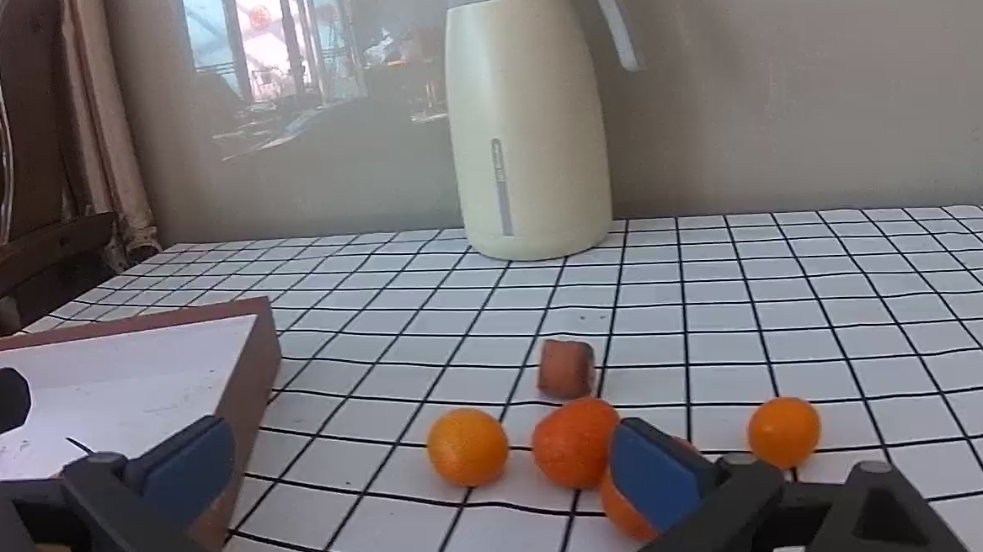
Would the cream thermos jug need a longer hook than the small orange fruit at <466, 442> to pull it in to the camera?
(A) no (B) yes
B
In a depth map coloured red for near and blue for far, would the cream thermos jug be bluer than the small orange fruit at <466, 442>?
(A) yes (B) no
A
